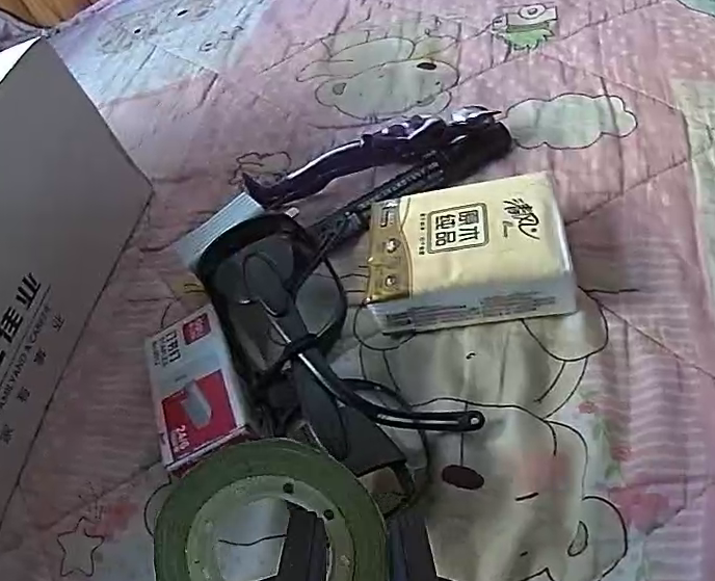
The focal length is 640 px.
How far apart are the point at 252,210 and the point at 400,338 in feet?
0.293

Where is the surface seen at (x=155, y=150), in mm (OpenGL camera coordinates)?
(-132, 94, -400)

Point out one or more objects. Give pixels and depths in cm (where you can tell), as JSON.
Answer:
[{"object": "red-and-white staple box", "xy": [193, 379], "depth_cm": 24.5}, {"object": "roll we see black glasses", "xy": [292, 307]}, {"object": "green tape roll", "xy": [250, 535]}, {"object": "tissue pack", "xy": [474, 255], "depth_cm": 22.4}]

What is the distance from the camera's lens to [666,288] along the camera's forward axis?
8.60 inches

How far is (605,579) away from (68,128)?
1.031 ft

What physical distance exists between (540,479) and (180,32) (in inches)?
19.37

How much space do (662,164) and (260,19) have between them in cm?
34.6

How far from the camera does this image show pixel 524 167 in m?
0.281

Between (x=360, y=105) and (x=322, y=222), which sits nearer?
(x=322, y=222)

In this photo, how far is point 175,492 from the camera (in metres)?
0.122

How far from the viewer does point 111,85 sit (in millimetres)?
503

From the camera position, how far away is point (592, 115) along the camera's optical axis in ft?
0.947

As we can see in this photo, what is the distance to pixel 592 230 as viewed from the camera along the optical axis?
246mm

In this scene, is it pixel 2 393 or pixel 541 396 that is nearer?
pixel 541 396

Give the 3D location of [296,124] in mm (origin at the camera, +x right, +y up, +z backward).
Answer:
(-35, 96, -360)

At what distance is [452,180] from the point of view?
289 millimetres

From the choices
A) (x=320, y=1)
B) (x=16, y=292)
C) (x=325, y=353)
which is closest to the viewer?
(x=325, y=353)

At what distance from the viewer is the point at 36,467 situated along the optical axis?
267mm
